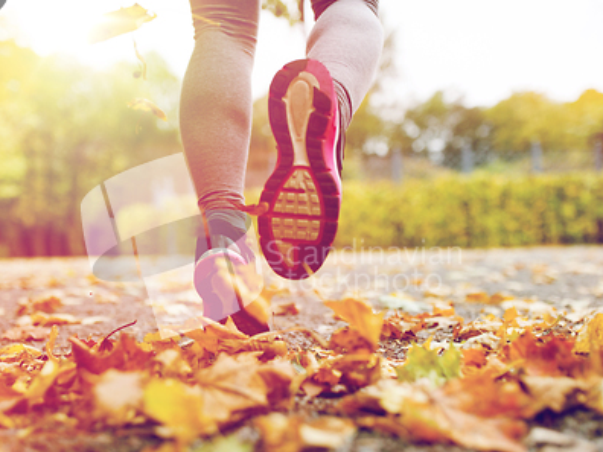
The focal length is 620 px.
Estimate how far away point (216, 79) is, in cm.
94.2
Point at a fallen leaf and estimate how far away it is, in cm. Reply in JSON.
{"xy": [175, 408], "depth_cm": 53.4}
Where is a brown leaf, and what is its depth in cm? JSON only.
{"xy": [232, 385], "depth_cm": 61.3}
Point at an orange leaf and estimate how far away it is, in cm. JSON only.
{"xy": [360, 318], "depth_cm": 69.8}
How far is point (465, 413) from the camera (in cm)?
56.9
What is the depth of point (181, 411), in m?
0.54
